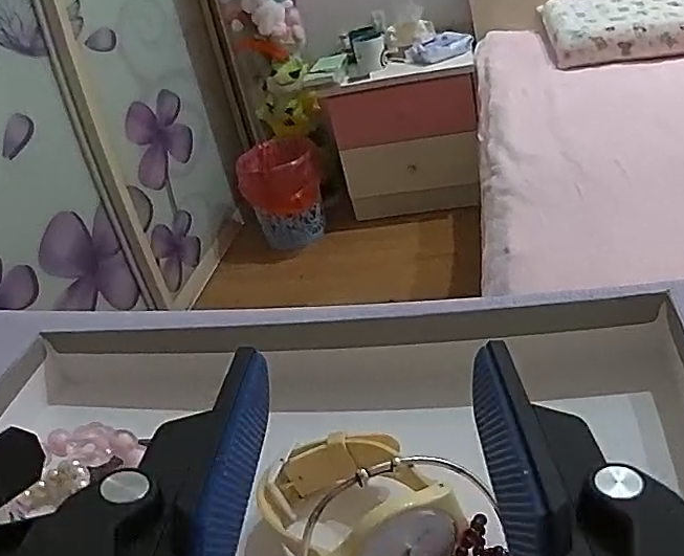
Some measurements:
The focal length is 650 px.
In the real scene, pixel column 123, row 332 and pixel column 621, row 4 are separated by 5.4 feet, point to point.
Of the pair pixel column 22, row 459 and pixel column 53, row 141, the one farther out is pixel column 53, row 141.
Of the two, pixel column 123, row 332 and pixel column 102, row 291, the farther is pixel column 102, row 291.
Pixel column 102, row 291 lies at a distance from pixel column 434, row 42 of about 3.8 feet.
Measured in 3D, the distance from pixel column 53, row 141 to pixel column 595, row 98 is 3.9 feet.
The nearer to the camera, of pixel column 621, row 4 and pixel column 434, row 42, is pixel column 621, row 4.
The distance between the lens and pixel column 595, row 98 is 4.2 feet.
